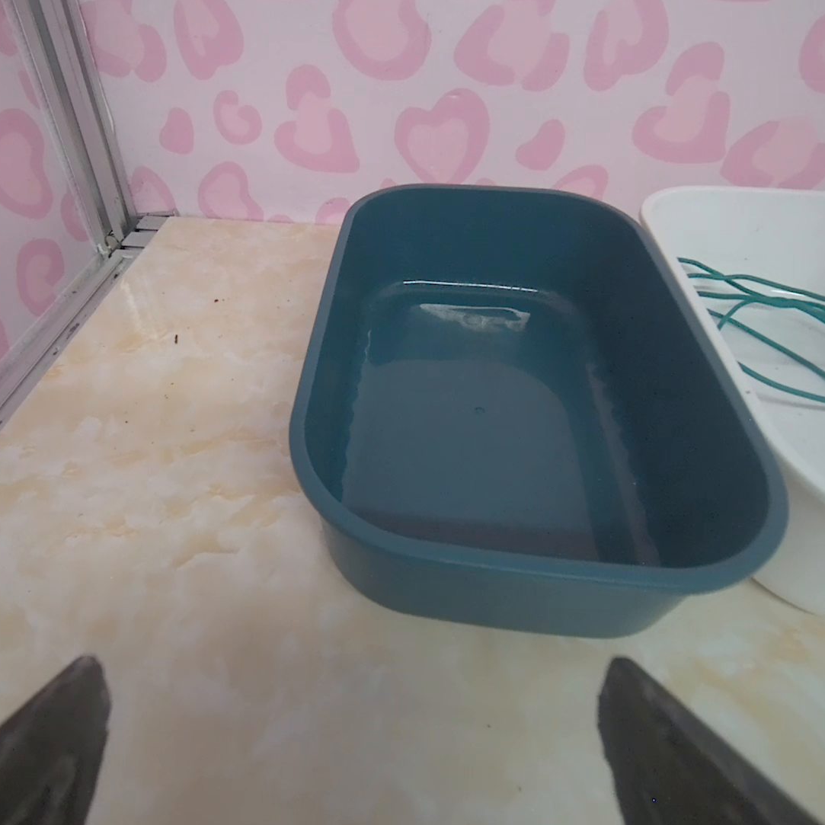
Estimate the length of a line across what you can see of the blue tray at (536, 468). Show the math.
Physical size ≈ 16.3 cm
Edges: (299, 387), (759, 431)
Apparent size = √((759 - 299)² + (431 - 387)²) = 462 px
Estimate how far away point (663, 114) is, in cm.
37.9
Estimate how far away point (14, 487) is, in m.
0.25
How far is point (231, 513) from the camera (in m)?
0.23
